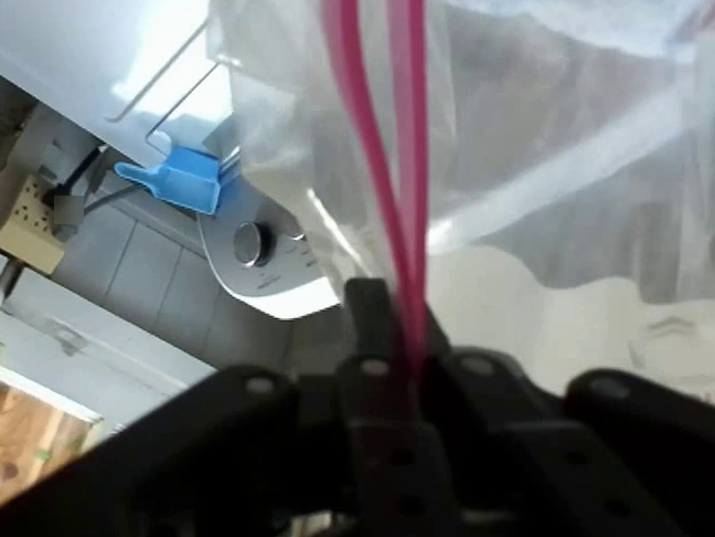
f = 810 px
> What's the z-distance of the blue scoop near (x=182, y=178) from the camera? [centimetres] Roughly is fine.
I'd say 91 centimetres.
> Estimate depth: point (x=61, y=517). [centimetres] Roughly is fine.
Its depth is about 9 centimetres.
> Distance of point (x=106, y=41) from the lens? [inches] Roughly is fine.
Maybe 32 inches.
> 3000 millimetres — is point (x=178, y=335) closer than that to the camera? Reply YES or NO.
YES
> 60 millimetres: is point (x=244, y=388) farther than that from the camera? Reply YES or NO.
YES
